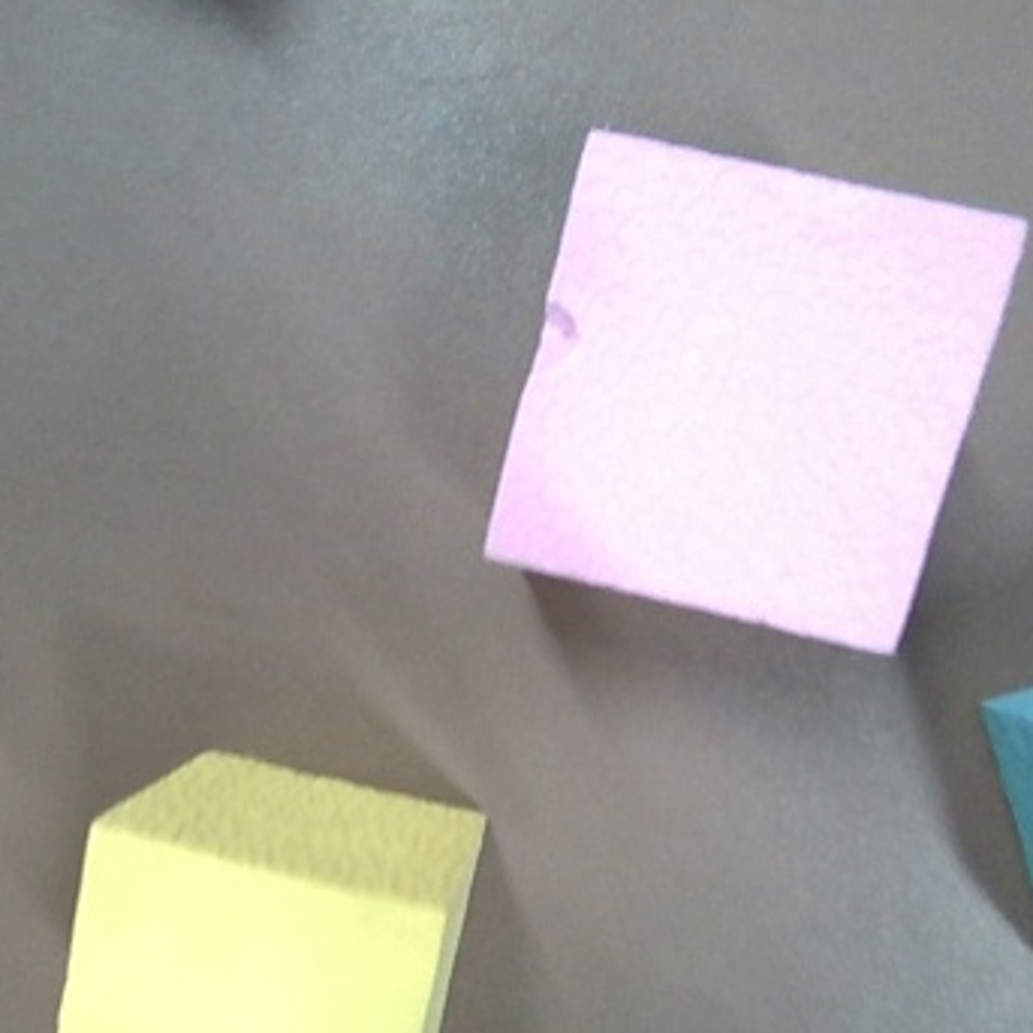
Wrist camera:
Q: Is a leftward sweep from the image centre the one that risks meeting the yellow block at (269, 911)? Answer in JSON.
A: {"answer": "yes"}
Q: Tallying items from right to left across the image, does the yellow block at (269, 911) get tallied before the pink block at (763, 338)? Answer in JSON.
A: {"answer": "no"}
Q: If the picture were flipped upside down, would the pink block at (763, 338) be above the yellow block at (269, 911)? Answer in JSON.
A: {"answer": "no"}
